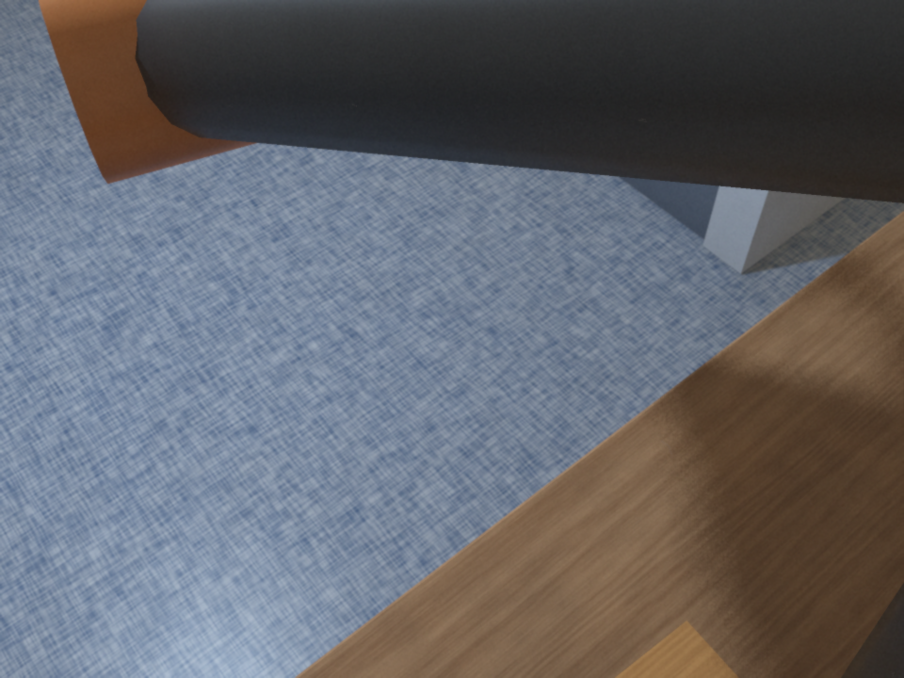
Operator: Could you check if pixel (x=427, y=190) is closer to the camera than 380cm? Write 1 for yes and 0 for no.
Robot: 1
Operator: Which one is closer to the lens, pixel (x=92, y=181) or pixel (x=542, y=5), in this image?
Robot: pixel (x=542, y=5)
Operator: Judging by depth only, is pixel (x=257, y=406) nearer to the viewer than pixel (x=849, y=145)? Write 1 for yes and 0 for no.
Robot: 0
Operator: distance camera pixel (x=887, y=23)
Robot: 13.7cm
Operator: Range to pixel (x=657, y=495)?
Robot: 53.9cm
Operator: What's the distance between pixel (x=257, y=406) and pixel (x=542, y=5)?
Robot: 139.5cm
